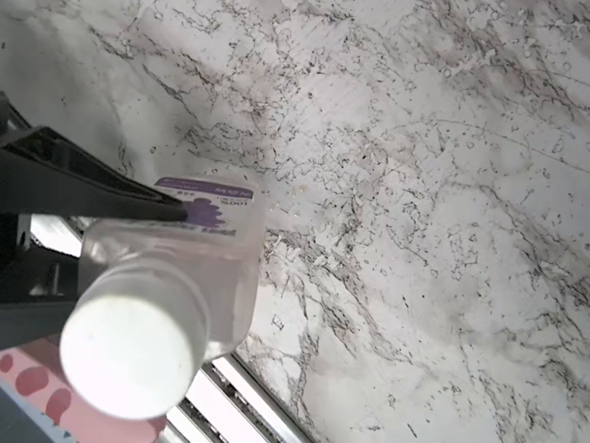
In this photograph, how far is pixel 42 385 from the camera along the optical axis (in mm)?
293

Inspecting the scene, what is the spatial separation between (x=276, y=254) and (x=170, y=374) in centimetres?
20.2

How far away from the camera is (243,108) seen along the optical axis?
0.33 m

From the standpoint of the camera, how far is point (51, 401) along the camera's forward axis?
0.960ft

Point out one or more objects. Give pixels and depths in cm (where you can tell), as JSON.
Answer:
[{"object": "white cap", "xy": [130, 351]}, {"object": "short pink-tinted bottle", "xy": [199, 230], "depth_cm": 20.1}]

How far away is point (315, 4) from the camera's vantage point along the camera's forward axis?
1.067 feet

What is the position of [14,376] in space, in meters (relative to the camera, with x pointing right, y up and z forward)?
(-0.175, -0.089, 0.295)

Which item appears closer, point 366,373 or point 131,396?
point 131,396

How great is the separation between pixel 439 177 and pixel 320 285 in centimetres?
10.8

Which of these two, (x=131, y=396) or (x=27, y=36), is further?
(x=27, y=36)

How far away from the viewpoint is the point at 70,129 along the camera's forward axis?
0.32 metres

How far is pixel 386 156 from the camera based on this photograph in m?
0.34

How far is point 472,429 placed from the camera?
1.194 ft

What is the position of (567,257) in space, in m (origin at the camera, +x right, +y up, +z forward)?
(0.192, -0.023, 0.355)

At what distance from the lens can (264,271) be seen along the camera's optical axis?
34.0 cm

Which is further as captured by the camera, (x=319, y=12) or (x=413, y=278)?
(x=413, y=278)

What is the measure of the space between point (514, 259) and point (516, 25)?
0.15m

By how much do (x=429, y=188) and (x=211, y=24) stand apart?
0.18 m
